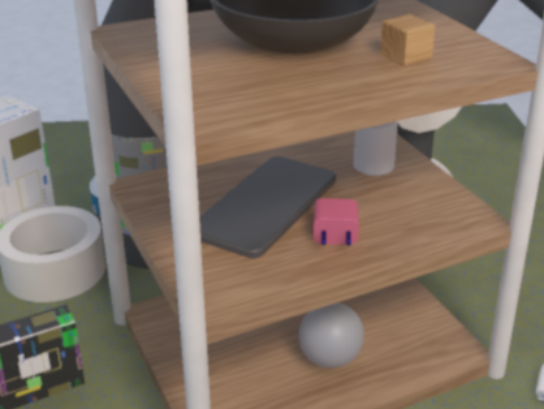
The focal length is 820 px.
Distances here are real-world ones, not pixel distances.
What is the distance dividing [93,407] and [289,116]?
13.48 inches

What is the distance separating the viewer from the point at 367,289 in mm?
618

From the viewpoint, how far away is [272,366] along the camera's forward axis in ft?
2.41

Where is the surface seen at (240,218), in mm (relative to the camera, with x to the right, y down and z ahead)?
(-25, 11, 665)

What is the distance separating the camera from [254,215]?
66.8 cm

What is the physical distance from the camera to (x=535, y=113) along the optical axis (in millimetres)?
598

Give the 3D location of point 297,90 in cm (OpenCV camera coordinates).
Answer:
(1.7, -7.7, 55.5)

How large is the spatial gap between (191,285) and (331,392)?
22.9 cm

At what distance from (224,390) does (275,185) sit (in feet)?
0.59

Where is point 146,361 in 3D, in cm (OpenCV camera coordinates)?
(-11.2, 14.0, 75.2)

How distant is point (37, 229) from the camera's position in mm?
892

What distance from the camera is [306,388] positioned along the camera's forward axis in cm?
71.1

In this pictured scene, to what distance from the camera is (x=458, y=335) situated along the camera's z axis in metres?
0.77

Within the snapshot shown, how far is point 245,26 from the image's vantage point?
57.7cm

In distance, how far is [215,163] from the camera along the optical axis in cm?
75.7
